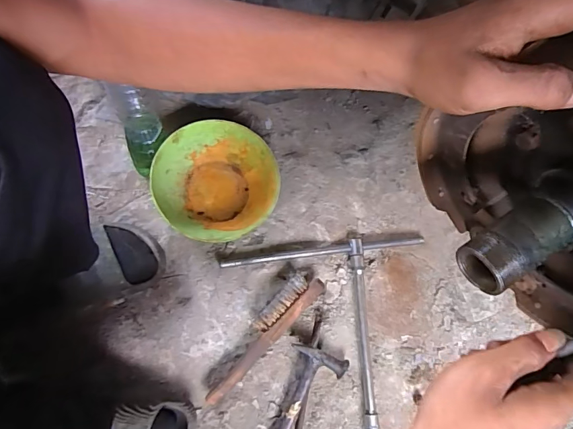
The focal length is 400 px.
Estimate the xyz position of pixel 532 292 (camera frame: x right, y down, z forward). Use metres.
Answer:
(0.231, 0.073, 0.376)

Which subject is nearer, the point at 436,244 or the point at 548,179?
the point at 548,179

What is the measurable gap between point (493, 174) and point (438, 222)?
33.1 cm

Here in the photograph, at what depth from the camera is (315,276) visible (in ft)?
2.183

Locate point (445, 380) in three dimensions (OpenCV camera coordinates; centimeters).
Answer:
(10.3, 10.8, 26.1)

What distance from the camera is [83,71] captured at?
0.322m

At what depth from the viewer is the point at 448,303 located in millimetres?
668

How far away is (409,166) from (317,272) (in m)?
0.253

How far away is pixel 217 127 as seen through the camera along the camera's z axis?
0.654 meters

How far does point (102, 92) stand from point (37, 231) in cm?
49.9

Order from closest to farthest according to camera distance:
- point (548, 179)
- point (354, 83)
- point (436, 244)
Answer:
point (354, 83) < point (548, 179) < point (436, 244)

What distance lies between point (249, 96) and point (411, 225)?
13.92 inches

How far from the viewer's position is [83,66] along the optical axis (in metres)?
0.315

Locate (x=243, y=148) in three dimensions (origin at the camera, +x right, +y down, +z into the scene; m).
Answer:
(-0.074, -0.114, 0.683)

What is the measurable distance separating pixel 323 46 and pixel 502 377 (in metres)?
0.239

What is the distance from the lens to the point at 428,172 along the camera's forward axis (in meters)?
0.403

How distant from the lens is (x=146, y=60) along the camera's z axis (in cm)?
30.3

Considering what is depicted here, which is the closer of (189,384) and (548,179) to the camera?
(548,179)

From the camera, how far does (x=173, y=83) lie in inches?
12.73

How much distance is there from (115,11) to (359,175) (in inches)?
19.67

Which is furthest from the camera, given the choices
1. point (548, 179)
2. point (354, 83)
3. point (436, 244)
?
point (436, 244)

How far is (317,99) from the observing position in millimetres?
757

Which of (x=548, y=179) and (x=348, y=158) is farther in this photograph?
(x=348, y=158)
